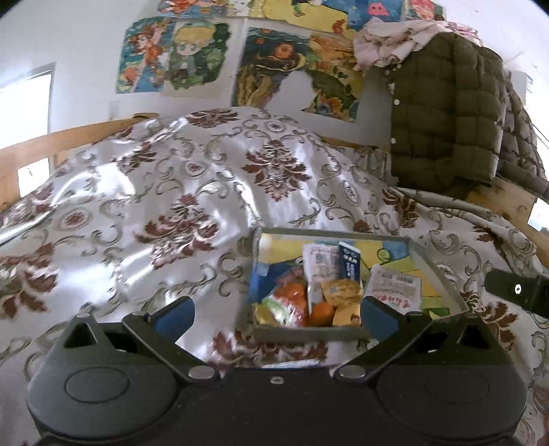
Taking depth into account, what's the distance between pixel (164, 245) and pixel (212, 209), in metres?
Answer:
0.135
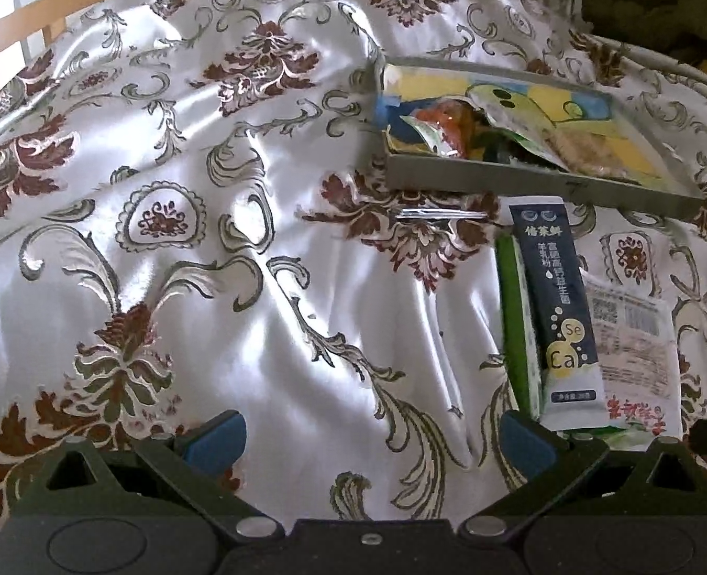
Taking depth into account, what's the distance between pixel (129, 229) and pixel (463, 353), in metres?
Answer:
0.226
